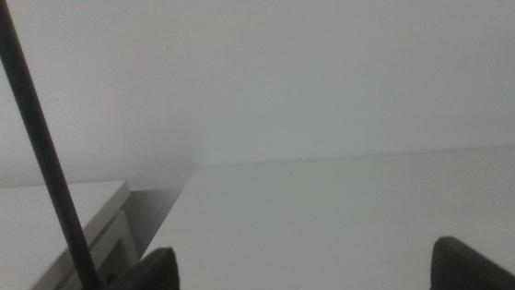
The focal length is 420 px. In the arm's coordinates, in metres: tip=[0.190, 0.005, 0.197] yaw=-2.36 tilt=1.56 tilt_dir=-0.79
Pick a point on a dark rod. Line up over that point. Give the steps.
Dark rod: at (11, 51)
Where the gripper would land: below the picture
Offset right in the picture ≈ -0.241 m
Offset up in the picture ≈ 0.273 m
Picture right, in the arm's axes = (cos(yaw), sin(yaw)) = (cos(-2.36), sin(-2.36)) = (-0.710, -0.704)
Picture up, in the arm's axes = (-sin(yaw), cos(yaw)) = (0.704, -0.710)
Move = offset right × picture right + offset up × picture up = -0.241 × (-0.710, -0.704) + 0.273 × (0.704, -0.710) = (0.363, -0.024) m
New position = tip + move = (0.190, 0.005) + (0.363, -0.024) = (0.553, -0.019) m
Length of the move = √(0.363² + (-0.024)²) = 0.364 m
Lined up before the move (within 0.02 m)? 0.364 ≥ 0.02, so no
